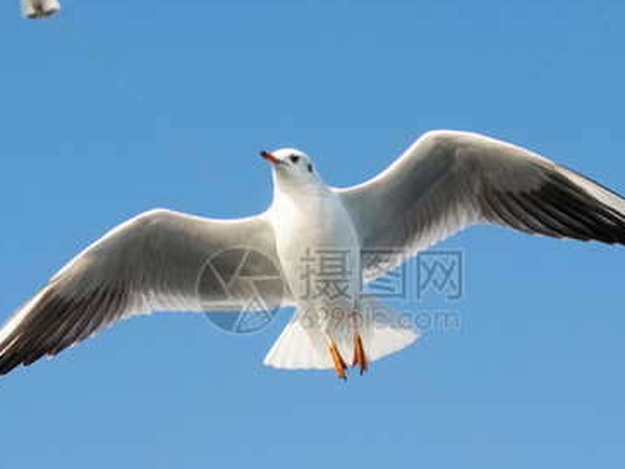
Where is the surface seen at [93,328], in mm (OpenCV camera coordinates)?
(-1277, 552, 6776)

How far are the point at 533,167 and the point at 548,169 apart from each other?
87mm

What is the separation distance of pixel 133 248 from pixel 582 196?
258 centimetres

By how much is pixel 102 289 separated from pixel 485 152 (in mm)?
2341

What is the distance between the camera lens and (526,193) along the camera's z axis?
6716 millimetres

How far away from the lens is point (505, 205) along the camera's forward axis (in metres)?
6.76

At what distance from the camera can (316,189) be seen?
6.28 m

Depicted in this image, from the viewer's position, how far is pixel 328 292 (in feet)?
21.2

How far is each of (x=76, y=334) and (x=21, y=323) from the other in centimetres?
31

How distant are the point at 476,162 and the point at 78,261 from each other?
7.61ft

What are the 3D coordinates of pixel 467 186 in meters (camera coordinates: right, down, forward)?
(0.90, -0.28, 6.75)

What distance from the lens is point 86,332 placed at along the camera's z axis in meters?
6.75

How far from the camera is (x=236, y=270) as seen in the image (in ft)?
22.4

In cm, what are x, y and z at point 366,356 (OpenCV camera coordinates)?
(31, 69, 652)

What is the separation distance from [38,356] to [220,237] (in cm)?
125

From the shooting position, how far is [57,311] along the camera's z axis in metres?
6.70

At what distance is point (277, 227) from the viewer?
20.9 feet

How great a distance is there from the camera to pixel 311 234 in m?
6.27
